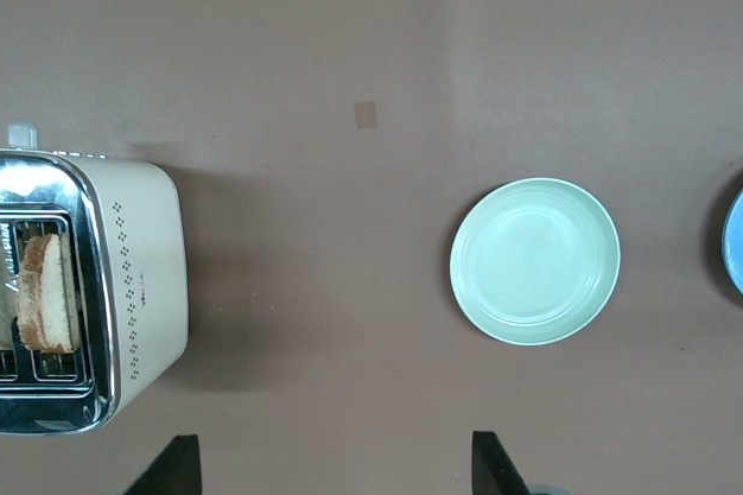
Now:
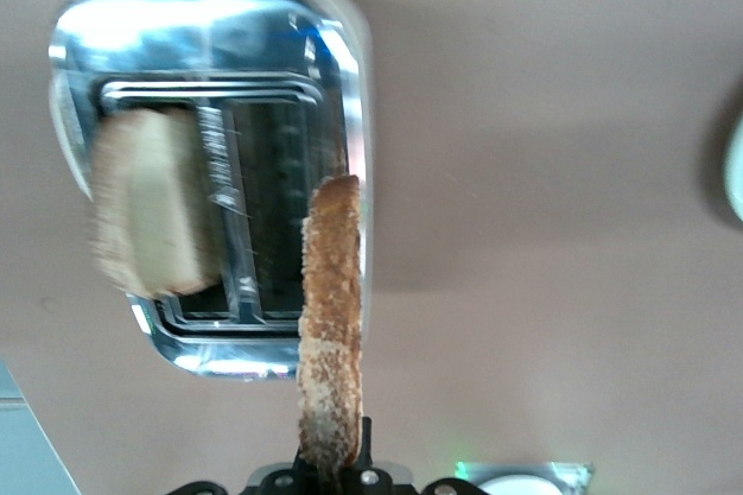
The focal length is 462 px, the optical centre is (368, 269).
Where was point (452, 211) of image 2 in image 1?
[260, 322]
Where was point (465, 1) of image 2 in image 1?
[249, 174]
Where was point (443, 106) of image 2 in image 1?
[242, 241]
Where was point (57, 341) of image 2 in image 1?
out of view
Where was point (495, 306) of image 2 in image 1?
[308, 407]
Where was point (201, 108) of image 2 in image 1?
[0, 225]
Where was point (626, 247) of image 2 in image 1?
[406, 352]
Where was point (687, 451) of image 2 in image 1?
out of view
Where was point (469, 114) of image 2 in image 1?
[262, 247]
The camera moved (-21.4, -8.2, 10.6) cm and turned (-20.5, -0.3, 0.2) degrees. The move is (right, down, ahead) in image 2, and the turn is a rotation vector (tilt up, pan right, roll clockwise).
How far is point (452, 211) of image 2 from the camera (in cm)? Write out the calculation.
In image 1: (260, 322)
Lens distortion: small
With the camera's turn undone = (260, 322) rotated by (20.5, 0.3, -0.2) degrees = (260, 155)
Parallax in x = 260 − 452 = -192 px
Pixels from centre = 260 − 368 = -108 px
Depth = (focal length × move right − pixels from centre × move ahead) ÷ parallax = (462 × (-21.4) − (-108) × 10.6) ÷ (-192) = (-9886.8 − (-1144.8)) ÷ (-192) = -8742 ÷ (-192) = 45.5 cm
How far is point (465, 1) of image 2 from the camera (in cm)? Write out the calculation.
In image 1: (249, 174)
Lens distortion: small
With the camera's turn undone = (249, 174) rotated by (20.5, 0.3, -0.2) degrees = (233, -20)
Parallax in x = 233 − 465 = -232 px
Pixels from centre = 233 − 368 = -135 px
Depth = (focal length × move right − pixels from centre × move ahead) ÷ parallax = (462 × (-21.4) − (-135) × 10.6) ÷ (-232) = (-9886.8 − (-1431)) ÷ (-232) = -8455.8 ÷ (-232) = 36.4 cm
